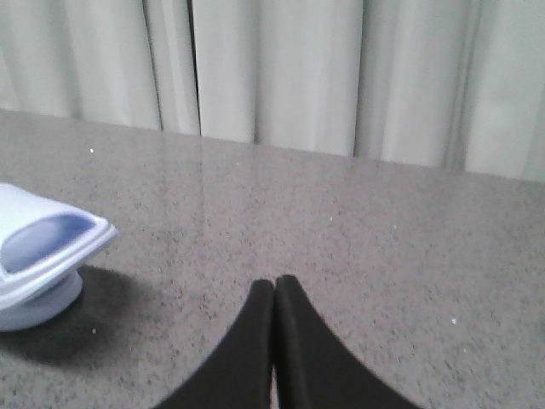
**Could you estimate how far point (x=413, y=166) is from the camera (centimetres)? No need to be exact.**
Around 65 cm

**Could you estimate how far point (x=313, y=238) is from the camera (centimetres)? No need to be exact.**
Around 46 cm

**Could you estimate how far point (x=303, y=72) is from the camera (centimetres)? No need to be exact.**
Around 64 cm

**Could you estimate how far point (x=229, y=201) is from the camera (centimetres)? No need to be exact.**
Around 52 cm

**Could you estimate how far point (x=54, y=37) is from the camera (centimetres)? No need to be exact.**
Around 72 cm

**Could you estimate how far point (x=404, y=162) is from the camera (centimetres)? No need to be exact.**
Around 66 cm

